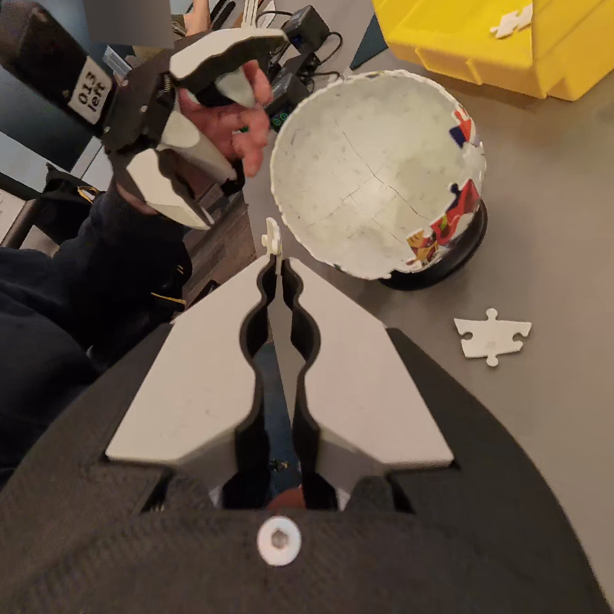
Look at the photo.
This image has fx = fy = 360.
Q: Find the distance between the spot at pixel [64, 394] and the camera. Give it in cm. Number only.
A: 27.0
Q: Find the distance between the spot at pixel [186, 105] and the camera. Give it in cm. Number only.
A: 27.6
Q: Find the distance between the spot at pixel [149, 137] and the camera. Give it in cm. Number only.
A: 25.7
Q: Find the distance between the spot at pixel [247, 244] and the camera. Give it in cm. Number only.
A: 210.7
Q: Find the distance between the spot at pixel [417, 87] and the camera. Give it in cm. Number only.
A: 20.5
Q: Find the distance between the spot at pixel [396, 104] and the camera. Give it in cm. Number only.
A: 21.7
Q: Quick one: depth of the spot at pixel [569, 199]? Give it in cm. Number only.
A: 22.3
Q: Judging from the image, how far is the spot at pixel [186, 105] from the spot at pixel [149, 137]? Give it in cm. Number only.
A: 4.5
